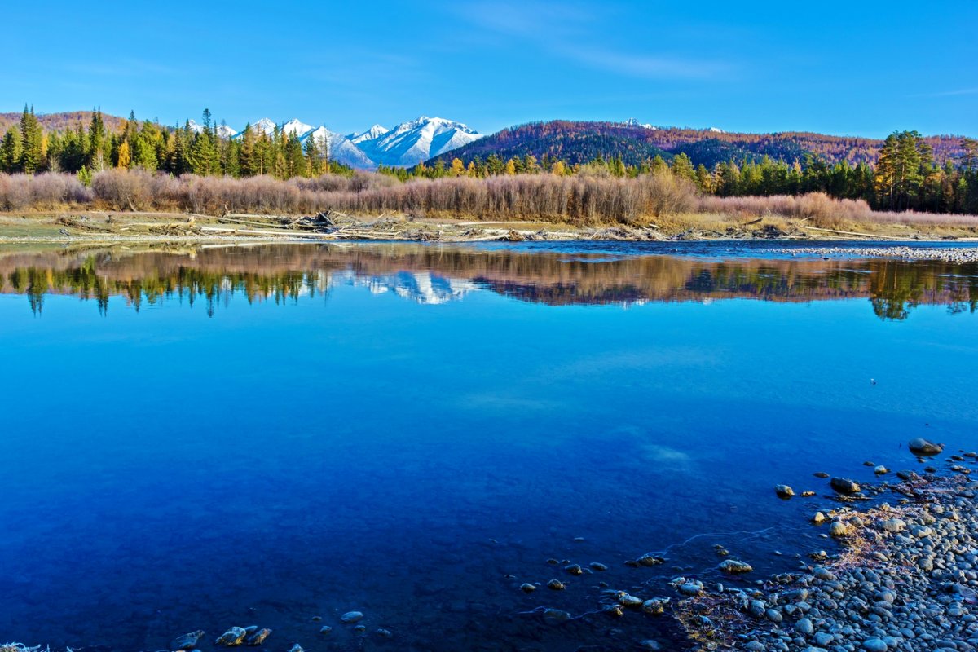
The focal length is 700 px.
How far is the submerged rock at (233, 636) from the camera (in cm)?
366.8
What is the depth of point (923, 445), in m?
6.652
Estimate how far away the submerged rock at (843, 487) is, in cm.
575.0
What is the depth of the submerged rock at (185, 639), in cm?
365.0
